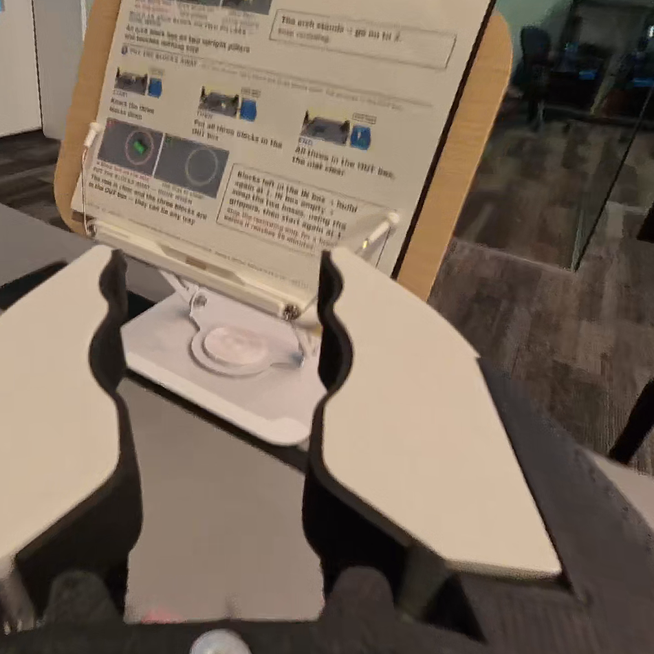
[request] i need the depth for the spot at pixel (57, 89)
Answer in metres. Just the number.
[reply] 3.122
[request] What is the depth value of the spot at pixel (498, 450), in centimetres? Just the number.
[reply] 8.3
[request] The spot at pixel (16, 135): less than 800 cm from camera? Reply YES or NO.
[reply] YES
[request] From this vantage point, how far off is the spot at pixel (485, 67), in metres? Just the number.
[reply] 0.349
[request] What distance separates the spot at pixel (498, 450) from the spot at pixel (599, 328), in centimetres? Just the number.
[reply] 245.2
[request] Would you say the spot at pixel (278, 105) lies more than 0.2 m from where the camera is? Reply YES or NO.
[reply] YES
